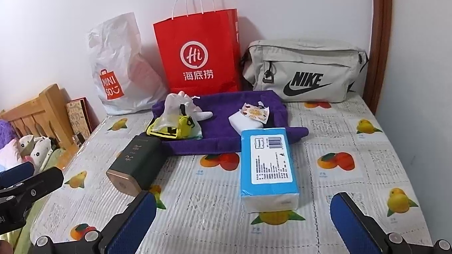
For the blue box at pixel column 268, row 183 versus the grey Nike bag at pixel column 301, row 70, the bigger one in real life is the grey Nike bag.
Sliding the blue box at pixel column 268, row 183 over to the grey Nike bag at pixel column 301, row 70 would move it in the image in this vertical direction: up.
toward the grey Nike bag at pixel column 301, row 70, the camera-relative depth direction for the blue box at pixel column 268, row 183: farther
